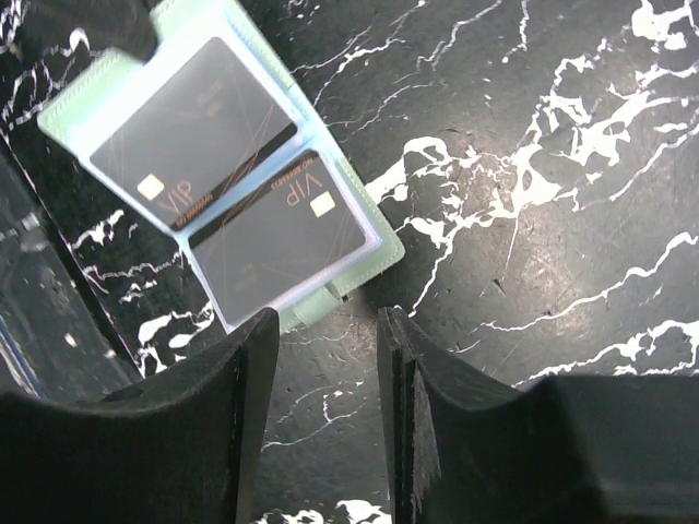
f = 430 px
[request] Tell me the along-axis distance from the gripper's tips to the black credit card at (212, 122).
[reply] Around 0.094m to go.
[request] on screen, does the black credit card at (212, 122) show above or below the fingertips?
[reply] The black credit card at (212, 122) appears above the fingertips in the photo.
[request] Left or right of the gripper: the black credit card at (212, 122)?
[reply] My answer: left.
